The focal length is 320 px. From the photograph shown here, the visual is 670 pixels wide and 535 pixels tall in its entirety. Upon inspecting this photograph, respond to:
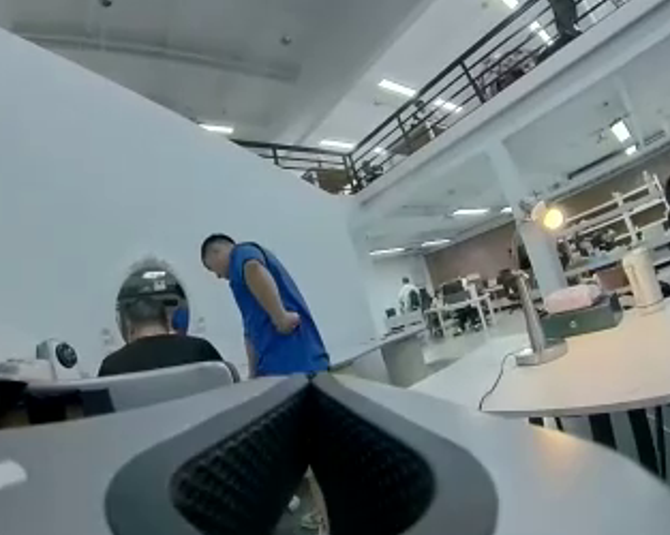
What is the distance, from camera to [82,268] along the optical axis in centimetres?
159.9

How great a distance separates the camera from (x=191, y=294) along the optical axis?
2.00m

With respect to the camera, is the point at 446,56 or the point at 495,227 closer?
the point at 446,56

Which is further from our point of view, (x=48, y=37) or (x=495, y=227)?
(x=495, y=227)

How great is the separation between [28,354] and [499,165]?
4.33 m

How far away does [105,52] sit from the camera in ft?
13.67

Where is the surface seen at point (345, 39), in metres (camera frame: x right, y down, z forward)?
(0.241, -4.191, 5.114)

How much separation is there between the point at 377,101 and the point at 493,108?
4270 millimetres

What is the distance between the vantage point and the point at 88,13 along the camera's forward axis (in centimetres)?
339.0

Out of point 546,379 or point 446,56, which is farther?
point 446,56

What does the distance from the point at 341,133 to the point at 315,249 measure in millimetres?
6045

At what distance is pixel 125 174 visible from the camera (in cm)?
187.0

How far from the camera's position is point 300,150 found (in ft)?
16.58

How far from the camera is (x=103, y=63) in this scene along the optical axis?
4.35 meters

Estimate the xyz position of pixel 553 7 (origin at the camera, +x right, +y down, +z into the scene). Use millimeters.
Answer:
(2501, -2774, 2543)

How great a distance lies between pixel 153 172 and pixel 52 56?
4.180 feet

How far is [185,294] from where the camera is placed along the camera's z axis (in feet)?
6.49

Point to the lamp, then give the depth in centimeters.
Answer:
(527, 315), 84.3 centimeters
